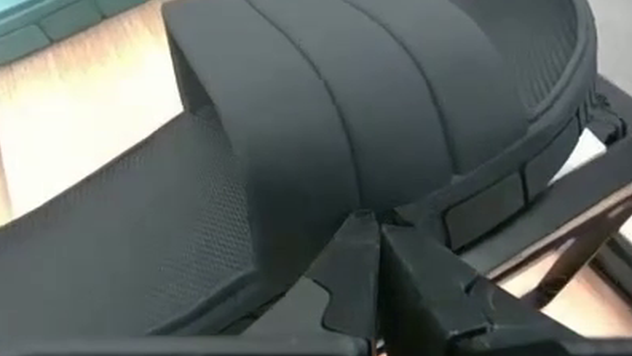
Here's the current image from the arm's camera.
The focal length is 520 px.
Looking through the camera, the spot at (433, 37) is about 11.7 centimeters away.
The distance between the lens and the spot at (244, 261) is 11.7 centimeters.
Of the spot at (35, 248) and the spot at (417, 355), the one farther from the camera is the spot at (35, 248).
The spot at (249, 18) sits 12.6 centimeters from the camera.
The extra depth of the spot at (109, 82) over the spot at (278, 106) is 11.6 centimeters.
